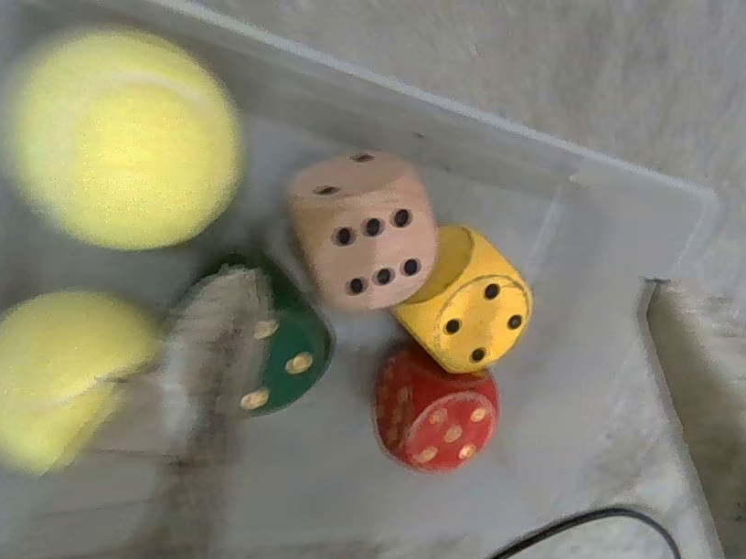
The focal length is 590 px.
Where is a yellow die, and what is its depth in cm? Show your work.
Location: (471, 305)
Endpoints: (419, 344), (505, 258)
Size in the image = sqrt((505 - 419)^2 + (344 - 258)^2) = 122 px
True size ≈ 4.9 cm
Distance from the camera = focal length * true size / size in the image = 590 * 4.9 / 122 = 23.7 cm
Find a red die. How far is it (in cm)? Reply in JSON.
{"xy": [437, 415], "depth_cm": 25.9}
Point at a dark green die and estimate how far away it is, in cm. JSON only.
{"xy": [290, 352], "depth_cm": 21.2}
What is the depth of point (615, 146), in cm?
29.6
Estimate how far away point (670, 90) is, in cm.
29.3
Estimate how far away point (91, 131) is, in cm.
15.4
